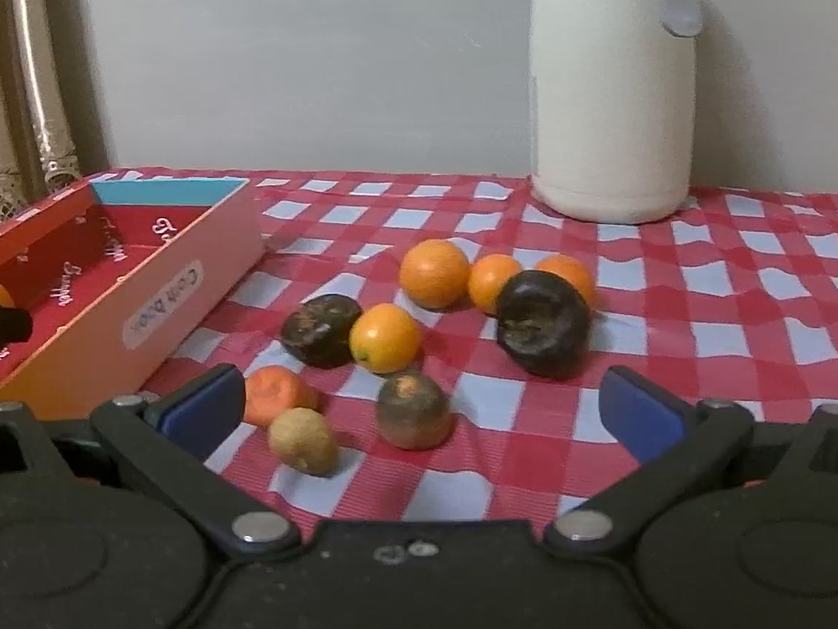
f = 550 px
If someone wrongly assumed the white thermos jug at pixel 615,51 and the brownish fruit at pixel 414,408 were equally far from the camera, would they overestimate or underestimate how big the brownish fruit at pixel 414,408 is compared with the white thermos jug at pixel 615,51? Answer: overestimate
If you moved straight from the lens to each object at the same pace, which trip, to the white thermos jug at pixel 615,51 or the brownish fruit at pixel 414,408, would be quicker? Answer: the brownish fruit
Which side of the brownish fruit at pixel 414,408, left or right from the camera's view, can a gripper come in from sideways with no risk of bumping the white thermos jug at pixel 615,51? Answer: left
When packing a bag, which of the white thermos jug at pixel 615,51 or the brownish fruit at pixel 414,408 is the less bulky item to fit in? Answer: the brownish fruit
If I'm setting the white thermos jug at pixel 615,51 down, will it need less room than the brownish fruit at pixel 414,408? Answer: no
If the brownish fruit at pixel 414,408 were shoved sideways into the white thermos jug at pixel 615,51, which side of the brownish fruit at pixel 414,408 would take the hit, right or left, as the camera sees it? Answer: right
